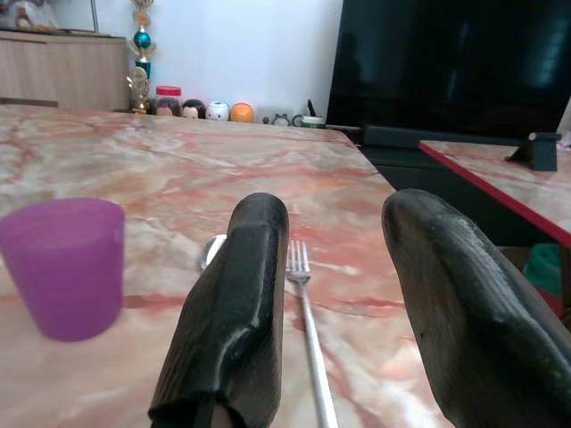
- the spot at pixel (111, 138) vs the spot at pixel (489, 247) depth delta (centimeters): 61.4
